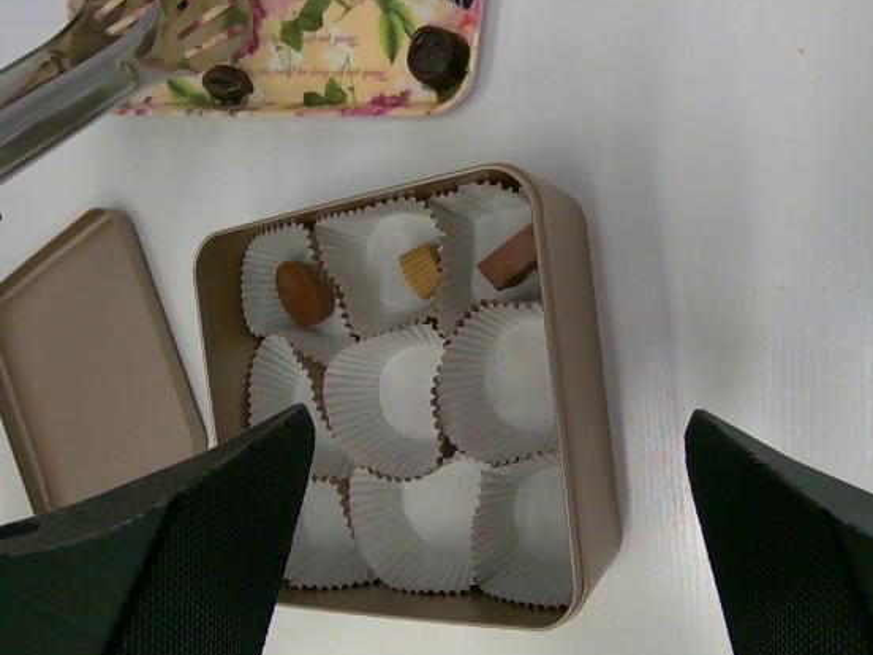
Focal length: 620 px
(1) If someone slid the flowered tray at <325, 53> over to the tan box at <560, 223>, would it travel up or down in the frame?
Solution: down
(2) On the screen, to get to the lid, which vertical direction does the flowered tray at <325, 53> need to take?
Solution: down
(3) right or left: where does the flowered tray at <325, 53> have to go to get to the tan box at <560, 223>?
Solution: right
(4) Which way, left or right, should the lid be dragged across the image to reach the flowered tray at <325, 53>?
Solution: right
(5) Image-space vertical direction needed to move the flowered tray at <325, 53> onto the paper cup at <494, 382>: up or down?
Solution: down
